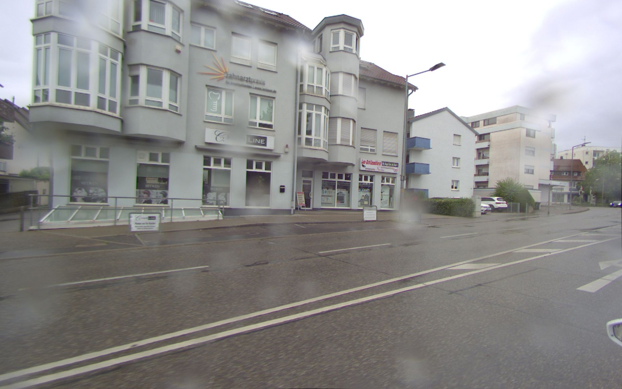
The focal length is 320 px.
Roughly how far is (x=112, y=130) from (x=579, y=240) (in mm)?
18451

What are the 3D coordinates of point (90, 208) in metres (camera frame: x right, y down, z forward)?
(-9.44, 0.47, 13.53)

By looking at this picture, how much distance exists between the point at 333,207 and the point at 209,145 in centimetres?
985

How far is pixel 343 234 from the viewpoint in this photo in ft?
37.3

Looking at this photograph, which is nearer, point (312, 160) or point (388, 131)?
point (312, 160)

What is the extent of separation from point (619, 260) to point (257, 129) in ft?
47.2

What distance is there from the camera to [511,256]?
7.93 metres

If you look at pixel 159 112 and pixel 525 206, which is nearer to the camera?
pixel 159 112

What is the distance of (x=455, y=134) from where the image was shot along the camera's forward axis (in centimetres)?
3822

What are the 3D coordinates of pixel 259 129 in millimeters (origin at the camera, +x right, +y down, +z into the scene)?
(-2810, -3367, 16592)

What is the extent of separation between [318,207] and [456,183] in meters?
24.5

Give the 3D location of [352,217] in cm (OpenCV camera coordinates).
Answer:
(201, 102, 1653)

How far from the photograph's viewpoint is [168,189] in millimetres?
14800

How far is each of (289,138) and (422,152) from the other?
2308 cm

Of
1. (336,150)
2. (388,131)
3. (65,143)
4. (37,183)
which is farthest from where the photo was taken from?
(37,183)

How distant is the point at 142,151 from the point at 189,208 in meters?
3.17

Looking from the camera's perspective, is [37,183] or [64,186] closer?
[64,186]

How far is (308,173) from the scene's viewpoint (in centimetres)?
2613

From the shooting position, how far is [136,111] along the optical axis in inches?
514

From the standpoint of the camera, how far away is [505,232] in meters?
12.8

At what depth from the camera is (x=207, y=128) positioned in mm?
15324

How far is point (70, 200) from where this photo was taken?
13.2 m

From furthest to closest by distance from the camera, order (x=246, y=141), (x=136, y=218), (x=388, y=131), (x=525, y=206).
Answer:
(x=525, y=206) > (x=388, y=131) > (x=246, y=141) > (x=136, y=218)
